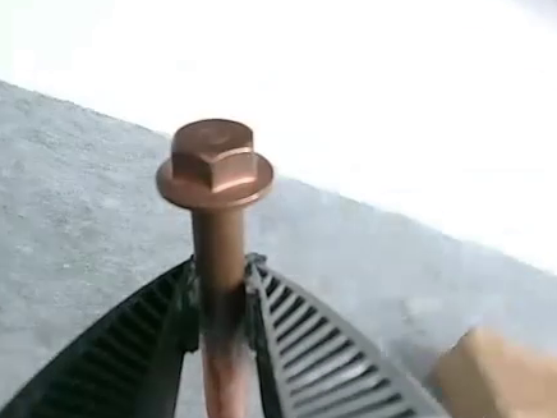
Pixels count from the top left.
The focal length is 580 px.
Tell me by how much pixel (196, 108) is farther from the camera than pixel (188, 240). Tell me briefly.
Around 3.9 inches, I think.
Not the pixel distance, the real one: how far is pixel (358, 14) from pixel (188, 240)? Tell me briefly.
Somewhere around 9.0 inches.
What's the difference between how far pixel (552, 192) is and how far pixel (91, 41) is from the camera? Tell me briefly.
Just about 8.5 inches.
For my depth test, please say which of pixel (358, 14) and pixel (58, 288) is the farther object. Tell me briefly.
Pixel (358, 14), I'd say.
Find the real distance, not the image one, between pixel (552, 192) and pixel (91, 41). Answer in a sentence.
The distance is about 19.1 inches.
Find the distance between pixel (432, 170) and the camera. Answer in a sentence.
The camera is 22.3 inches from pixel (432, 170).
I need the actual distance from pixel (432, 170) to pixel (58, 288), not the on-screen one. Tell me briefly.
About 15.6 inches, straight-line.
